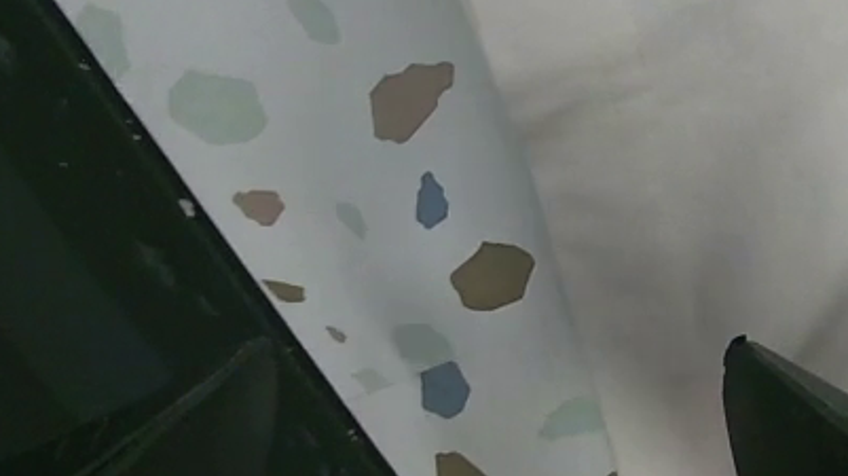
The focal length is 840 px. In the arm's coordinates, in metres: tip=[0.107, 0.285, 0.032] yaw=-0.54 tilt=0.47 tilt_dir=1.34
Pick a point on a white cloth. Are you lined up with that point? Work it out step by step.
White cloth: pixel (819, 3)
Going straight down, the gripper lands at: (520, 289)
Gap right in the picture ≈ 0.051 m
Gap up in the picture ≈ 0.060 m
Picture right, in the arm's axes = (cos(yaw), sin(yaw)) = (cos(-0.54), sin(-0.54)) = (0.858, -0.514)
Picture up, in the arm's axes = (-sin(yaw), cos(yaw)) = (0.514, 0.858)
Move = gap right · picture right + gap up · picture up = 0.051 · (0.858, -0.514) + 0.060 · (0.514, 0.858) = (0.075, 0.025) m
New position = tip + move = (0.107, 0.285) + (0.075, 0.025) = (0.182, 0.310) m
Length of the move = √(0.075² + 0.025²) = 0.079 m
Lined up (within 0.02 m)? 0.079 ≥ 0.02, so no
